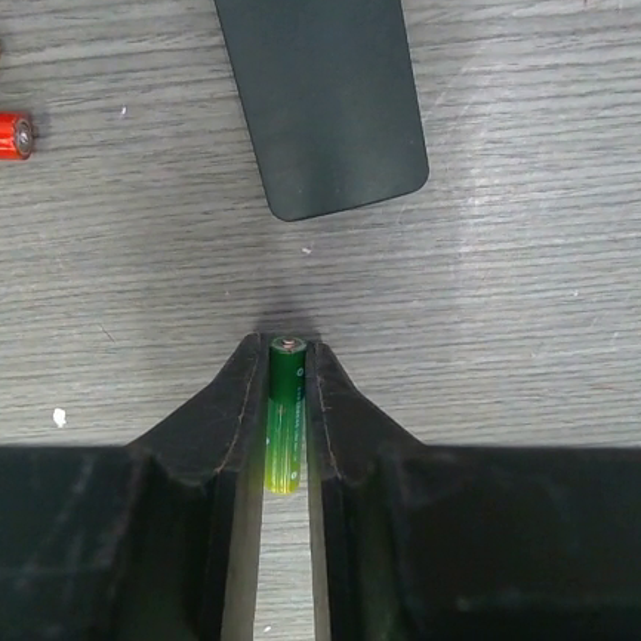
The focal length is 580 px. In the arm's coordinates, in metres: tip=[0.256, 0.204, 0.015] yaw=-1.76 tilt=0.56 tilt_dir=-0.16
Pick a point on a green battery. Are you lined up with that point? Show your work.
Green battery: at (286, 351)
Going straight down, the gripper lands at: (286, 355)
Error right in the picture ~ 0.000 m
Error up in the picture ~ 0.005 m
Picture right, in the arm's axes = (cos(yaw), sin(yaw)) = (cos(-1.76), sin(-1.76)) = (-0.188, -0.982)
Picture up, in the arm's axes = (-sin(yaw), cos(yaw)) = (0.982, -0.188)
Move = error right * picture right + error up * picture up = 0.000 * (-0.188, -0.982) + 0.005 * (0.982, -0.188) = (0.005, -0.001) m
New position = tip + move = (0.256, 0.204) + (0.005, -0.001) = (0.261, 0.203) m
Distance to move = sqrt(0.005**2 + (-0.001)**2) = 0.005 m
Lined up (within 0.02 m)? 0.005 < 0.02, so yes
